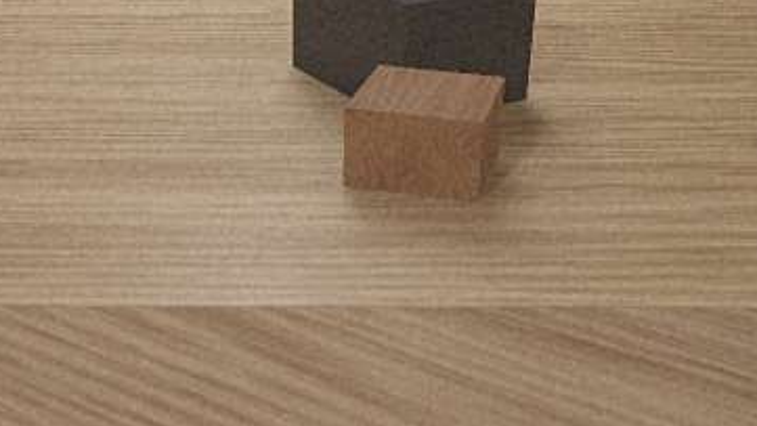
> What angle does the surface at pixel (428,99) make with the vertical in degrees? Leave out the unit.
90
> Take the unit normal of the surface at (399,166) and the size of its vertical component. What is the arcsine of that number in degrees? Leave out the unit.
0
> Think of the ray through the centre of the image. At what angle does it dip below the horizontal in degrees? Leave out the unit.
25
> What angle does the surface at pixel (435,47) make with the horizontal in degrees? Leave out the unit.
90
